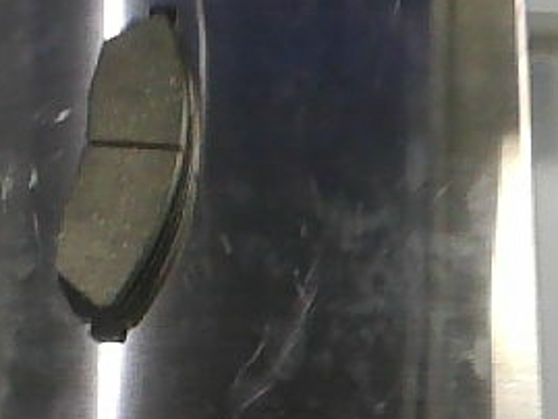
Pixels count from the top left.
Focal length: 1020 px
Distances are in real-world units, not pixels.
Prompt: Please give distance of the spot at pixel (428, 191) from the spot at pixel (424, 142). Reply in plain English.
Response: Straight-line distance, the spot at pixel (428, 191) to the spot at pixel (424, 142): 1.8 centimetres.

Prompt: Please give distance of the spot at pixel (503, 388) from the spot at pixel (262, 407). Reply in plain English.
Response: Straight-line distance, the spot at pixel (503, 388) to the spot at pixel (262, 407): 7.2 centimetres.

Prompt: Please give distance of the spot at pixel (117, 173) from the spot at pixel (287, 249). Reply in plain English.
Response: Straight-line distance, the spot at pixel (117, 173) to the spot at pixel (287, 249): 6.0 centimetres.

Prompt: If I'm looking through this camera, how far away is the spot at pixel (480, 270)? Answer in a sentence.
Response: Looking through the camera, the spot at pixel (480, 270) is about 32.3 centimetres away.

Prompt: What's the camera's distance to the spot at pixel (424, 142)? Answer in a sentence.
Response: The spot at pixel (424, 142) appears at a camera distance of 33.9 centimetres.

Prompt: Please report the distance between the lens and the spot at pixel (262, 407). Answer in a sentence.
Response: The z-distance from the camera to the spot at pixel (262, 407) is 31.5 centimetres.

